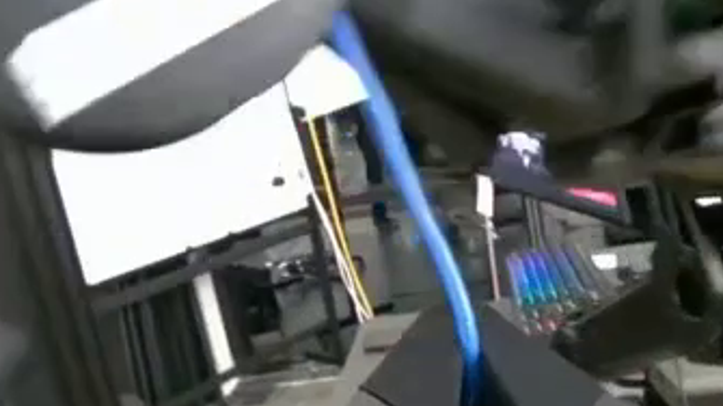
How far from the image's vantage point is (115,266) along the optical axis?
2.723 m

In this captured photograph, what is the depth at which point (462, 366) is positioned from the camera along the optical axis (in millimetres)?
83

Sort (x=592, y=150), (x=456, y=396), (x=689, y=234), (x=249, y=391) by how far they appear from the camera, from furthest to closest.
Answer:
(x=249, y=391) → (x=689, y=234) → (x=592, y=150) → (x=456, y=396)

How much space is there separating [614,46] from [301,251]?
361.2 cm

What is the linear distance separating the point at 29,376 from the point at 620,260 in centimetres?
182.7

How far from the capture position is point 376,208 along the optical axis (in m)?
3.749

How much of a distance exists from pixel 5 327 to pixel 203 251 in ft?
3.498

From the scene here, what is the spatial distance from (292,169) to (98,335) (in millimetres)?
2744

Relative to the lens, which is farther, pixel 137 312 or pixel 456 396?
pixel 137 312

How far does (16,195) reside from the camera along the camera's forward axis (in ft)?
1.706

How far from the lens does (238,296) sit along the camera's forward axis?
3.438 m

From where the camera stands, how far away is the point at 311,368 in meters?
3.544

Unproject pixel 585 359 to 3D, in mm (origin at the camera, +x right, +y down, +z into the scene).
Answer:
(122, 85, 371)

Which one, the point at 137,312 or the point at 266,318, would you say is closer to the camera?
the point at 137,312

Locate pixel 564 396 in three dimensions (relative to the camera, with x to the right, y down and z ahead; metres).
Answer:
(0.021, 0.020, 0.071)

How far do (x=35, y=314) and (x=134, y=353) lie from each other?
2.392 m

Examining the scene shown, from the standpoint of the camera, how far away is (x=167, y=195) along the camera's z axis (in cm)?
290.8

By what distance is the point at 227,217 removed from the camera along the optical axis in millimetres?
3072

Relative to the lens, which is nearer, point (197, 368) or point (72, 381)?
point (72, 381)

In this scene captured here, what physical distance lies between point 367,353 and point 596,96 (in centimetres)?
121.8

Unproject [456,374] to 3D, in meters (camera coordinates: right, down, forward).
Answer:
(0.011, 0.020, 0.079)

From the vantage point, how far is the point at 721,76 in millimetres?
139

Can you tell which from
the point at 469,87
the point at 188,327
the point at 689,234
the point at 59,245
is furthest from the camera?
the point at 188,327
